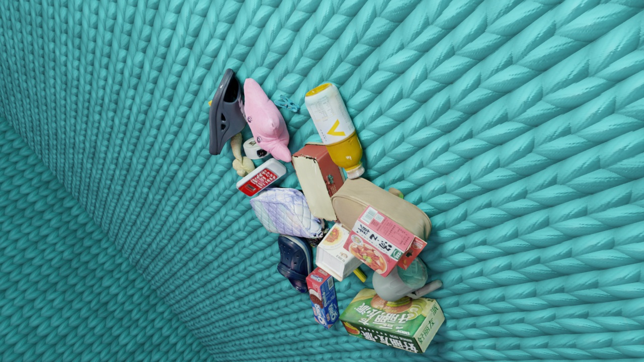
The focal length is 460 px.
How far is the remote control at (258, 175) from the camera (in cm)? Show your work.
Edge pixels: (240, 191), (281, 163)
Physical span across the line of sight ~ 12.2 cm
Span in pixels = sqrt((281 - 240)**2 + (191 - 163)**2) = 50 px
Distance = focal length * physical span / span in pixels = 460 * 12.2 / 50 = 112.2 cm
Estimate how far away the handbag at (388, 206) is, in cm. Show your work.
Edge pixels: (332, 205), (429, 217)
Physical span across the line of sight ~ 19.8 cm
Span in pixels = sqrt((429 - 332)**2 + (217 - 205)**2) = 98 px
Distance = focal length * physical span / span in pixels = 460 * 19.8 / 98 = 92.9 cm
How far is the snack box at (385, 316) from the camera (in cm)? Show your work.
Edge pixels: (344, 310), (438, 328)
Physical span across the line of sight ~ 23.2 cm
Span in pixels = sqrt((438 - 344)**2 + (328 - 310)**2) = 96 px
Distance = focal length * physical span / span in pixels = 460 * 23.2 / 96 = 111.2 cm
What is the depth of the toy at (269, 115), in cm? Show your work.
Edge pixels: (247, 78), (283, 161)
Physical span across the line of sight ~ 19.3 cm
Span in pixels = sqrt((283 - 247)**2 + (161 - 78)**2) = 90 px
Distance = focal length * physical span / span in pixels = 460 * 19.3 / 90 = 98.6 cm
